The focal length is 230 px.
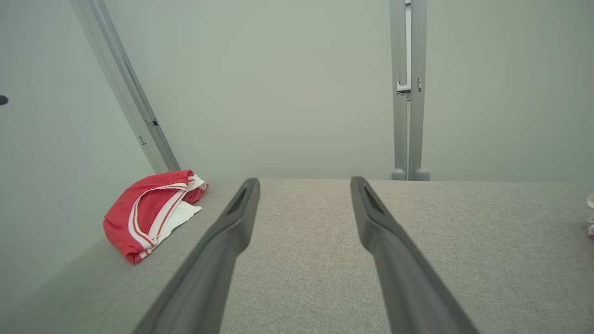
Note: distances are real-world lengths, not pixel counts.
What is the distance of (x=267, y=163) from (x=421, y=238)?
0.659 metres

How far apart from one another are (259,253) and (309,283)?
9.0 cm

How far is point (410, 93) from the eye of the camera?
600 mm

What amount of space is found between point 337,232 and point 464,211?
18.1cm

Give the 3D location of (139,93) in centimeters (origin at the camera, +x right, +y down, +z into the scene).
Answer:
(-63.7, -29.6, 91.2)

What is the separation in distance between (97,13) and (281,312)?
3.609ft

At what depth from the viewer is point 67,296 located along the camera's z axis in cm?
34.0

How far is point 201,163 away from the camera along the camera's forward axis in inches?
40.22

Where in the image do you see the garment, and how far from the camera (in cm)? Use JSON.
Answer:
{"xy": [149, 208], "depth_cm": 44.4}

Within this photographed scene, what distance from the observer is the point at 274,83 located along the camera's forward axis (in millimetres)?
721

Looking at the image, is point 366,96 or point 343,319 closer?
point 343,319

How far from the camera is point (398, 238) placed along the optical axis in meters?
0.075

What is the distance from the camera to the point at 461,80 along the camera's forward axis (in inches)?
21.28

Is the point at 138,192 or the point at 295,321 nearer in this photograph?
the point at 295,321

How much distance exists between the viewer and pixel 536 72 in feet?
1.554

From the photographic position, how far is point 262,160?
2.909 ft

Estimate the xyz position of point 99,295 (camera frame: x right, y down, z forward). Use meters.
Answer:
(-0.291, 0.190, 0.324)

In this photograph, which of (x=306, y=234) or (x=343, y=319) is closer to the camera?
(x=343, y=319)
